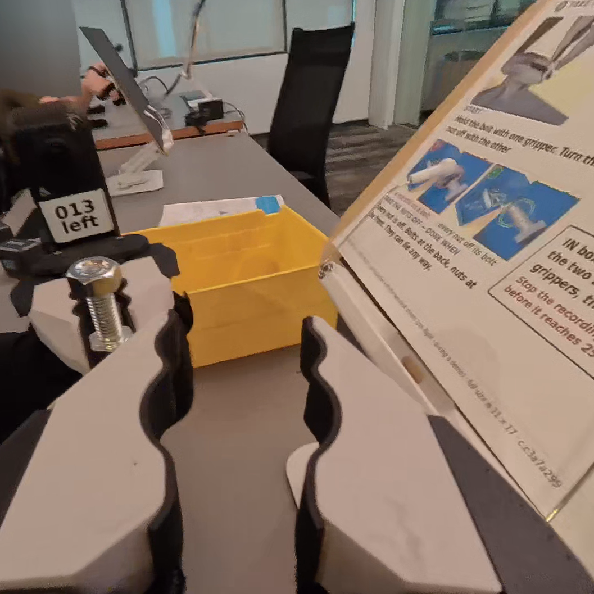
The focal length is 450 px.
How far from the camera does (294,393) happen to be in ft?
1.52

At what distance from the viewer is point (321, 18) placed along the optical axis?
504.7 centimetres

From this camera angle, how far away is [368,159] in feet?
13.91

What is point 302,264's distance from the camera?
622 mm

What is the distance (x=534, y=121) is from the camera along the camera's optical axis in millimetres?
265

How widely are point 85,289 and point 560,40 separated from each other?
0.28m

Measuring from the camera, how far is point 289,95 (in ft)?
6.07

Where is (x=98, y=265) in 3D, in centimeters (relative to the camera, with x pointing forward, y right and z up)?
(15.7, -7.2, 1.0)

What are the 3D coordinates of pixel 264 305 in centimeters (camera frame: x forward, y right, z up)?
(49.0, -3.9, -1.5)

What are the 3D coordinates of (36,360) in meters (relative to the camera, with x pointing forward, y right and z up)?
(0.329, -0.208, -0.052)

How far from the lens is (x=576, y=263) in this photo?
0.20 m

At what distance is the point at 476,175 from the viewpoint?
0.902 ft

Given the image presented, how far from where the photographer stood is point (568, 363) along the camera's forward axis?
173 millimetres
